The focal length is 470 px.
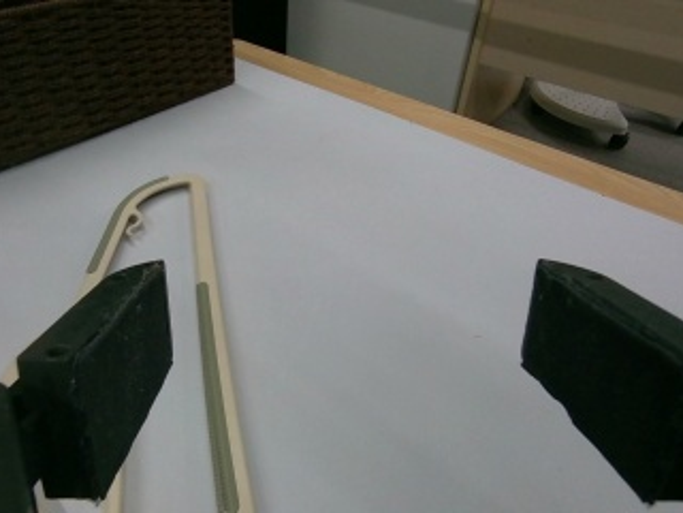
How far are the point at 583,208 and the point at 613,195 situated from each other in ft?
0.254

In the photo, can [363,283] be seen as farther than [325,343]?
Yes

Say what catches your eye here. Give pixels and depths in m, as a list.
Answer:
- basket (16,73): 0.367 m

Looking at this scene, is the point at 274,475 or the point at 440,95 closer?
the point at 274,475

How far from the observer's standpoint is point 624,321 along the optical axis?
0.078 metres

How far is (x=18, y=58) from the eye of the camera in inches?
14.33

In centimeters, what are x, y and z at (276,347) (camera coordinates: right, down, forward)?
(-4.0, 5.5, 28.0)

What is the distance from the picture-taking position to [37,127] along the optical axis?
39.8 cm

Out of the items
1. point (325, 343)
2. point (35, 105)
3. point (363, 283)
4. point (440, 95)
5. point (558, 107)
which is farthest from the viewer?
point (558, 107)

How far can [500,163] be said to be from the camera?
458mm

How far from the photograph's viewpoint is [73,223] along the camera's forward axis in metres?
0.352

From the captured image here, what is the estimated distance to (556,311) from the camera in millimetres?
93

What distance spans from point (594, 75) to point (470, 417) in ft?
4.543

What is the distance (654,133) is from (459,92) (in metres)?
0.886

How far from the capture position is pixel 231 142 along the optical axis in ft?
1.510

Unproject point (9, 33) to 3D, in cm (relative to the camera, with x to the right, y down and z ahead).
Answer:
(-26.8, -18.0, 35.2)

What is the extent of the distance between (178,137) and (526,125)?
1.731 meters

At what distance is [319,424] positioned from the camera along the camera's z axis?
24.6 centimetres
